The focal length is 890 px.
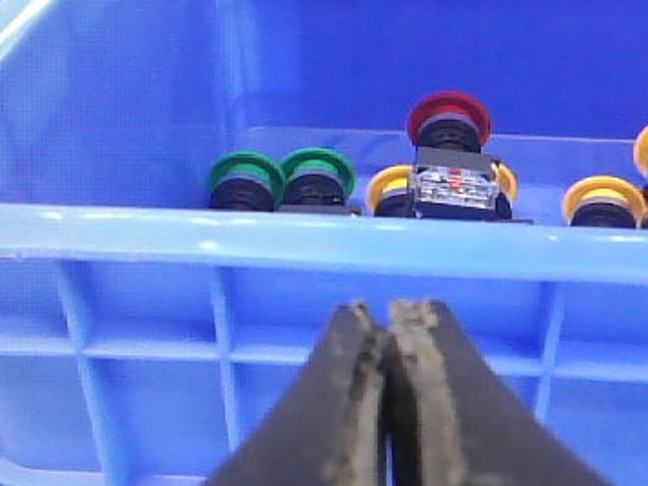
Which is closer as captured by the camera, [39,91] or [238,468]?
[238,468]

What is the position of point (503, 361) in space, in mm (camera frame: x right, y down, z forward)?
(36, 24, 179)

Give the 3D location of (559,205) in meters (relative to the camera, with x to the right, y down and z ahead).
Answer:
(0.118, -0.018, 0.441)

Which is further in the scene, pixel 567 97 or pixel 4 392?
pixel 567 97

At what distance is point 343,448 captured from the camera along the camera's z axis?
0.08m

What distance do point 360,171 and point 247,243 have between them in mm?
307

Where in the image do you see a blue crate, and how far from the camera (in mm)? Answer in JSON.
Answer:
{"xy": [349, 242], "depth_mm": 166}

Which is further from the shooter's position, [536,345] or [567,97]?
[567,97]

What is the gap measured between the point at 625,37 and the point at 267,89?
191 millimetres

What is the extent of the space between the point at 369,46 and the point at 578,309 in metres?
0.32

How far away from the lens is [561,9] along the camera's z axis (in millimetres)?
441

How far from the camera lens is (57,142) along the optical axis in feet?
0.87

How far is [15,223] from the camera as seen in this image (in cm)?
17.2

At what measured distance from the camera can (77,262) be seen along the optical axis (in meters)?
0.17

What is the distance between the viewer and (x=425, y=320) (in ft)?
0.35

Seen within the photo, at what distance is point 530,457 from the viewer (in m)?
0.08

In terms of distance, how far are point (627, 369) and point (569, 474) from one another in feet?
0.36

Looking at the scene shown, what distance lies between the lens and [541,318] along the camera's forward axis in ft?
0.57
